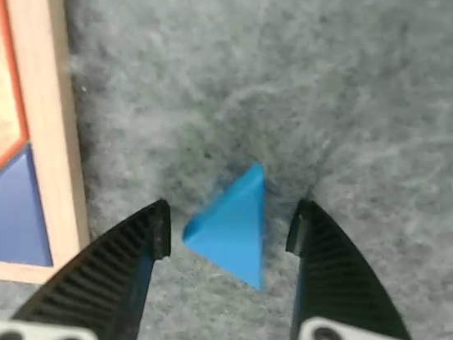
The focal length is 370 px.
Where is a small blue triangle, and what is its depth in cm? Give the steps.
Position in the image: (233, 223)
Endpoints: (186, 224), (262, 226)
Size in pixels = sqrt((262 - 186)**2 + (226 - 224)**2) = 76 px
Physical size ~ 2.5 cm
Depth = focal length * physical size / size in pixels = 370 * 2.5 / 76 = 12.2 cm
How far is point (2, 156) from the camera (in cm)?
10.5
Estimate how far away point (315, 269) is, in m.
0.09
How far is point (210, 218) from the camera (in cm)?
11.5
